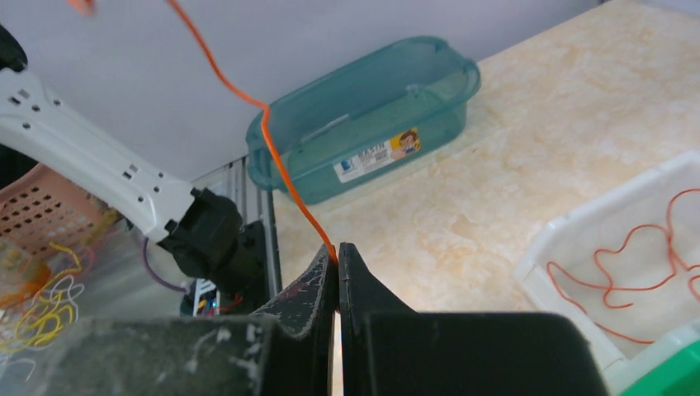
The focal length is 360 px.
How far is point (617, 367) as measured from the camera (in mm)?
254

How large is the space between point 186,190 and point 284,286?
6.87 inches

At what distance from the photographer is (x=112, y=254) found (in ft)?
2.153

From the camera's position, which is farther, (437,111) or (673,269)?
(437,111)

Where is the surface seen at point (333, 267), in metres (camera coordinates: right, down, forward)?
(-0.006, 0.021, 0.114)

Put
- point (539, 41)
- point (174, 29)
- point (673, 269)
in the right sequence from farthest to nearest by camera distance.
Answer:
point (539, 41) → point (174, 29) → point (673, 269)

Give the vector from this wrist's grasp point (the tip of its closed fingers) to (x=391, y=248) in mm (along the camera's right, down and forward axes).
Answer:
(56, 40, 300)

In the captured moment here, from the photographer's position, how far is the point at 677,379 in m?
0.222

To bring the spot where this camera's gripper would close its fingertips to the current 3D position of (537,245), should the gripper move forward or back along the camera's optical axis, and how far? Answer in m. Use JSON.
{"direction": "forward", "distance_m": 0.168}

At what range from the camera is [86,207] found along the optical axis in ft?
2.268

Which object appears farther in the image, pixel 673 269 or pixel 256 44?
pixel 256 44

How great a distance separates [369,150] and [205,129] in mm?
362

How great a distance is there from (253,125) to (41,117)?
1.089 feet

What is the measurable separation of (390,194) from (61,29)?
0.543 metres

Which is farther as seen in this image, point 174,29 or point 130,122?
point 130,122

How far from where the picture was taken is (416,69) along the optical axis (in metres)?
0.640

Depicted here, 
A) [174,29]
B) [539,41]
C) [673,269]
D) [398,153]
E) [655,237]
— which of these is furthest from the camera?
[539,41]

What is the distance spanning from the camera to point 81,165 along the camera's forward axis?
0.338 metres

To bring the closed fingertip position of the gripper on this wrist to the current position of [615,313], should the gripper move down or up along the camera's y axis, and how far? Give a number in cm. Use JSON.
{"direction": "down", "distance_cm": 7.9}

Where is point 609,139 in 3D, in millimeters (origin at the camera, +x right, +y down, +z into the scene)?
(322, -76, 438)

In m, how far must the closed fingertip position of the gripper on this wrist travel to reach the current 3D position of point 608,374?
0.247

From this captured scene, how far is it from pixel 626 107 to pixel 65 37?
802 mm

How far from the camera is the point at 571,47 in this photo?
1.914 ft

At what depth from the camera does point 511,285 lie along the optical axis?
1.194 feet

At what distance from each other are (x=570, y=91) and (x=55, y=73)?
791mm

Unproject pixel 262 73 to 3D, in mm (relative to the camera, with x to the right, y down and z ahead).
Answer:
(-155, -225, 631)

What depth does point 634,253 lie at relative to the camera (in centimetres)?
33.7
